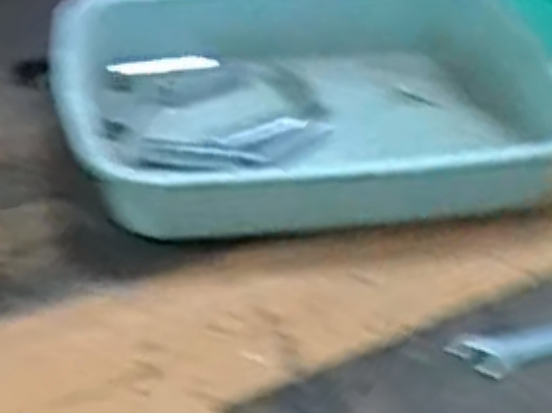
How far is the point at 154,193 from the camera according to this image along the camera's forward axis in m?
0.63

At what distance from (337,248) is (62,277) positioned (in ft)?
0.52

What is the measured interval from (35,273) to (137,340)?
0.08 m

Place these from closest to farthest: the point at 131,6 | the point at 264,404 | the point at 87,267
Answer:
the point at 264,404 → the point at 87,267 → the point at 131,6

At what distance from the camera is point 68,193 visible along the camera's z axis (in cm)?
67.6

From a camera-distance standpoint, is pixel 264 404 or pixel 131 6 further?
pixel 131 6

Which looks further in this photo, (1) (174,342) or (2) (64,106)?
(2) (64,106)

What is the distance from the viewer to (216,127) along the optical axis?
0.74m

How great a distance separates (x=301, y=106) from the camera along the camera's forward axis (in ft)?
2.56

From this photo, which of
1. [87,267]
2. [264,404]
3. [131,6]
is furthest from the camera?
[131,6]

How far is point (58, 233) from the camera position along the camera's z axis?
2.131 ft

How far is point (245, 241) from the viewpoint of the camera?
0.65m

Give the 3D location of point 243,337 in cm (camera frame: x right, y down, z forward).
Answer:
(-1.8, 7.0, 59.9)

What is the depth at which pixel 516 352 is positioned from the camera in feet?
1.96

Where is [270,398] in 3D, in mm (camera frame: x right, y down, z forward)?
(-3, 96, 558)

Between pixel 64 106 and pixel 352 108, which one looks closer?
pixel 64 106

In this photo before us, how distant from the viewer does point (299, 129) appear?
75.0cm

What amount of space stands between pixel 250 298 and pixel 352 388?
3.41 inches

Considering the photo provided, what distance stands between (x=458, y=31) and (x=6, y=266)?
359mm

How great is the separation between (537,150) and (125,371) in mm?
267

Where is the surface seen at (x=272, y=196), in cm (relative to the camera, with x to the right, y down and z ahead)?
(-0.2, -0.5, 64.0)

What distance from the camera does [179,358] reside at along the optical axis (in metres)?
0.59

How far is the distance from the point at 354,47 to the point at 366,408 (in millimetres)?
335
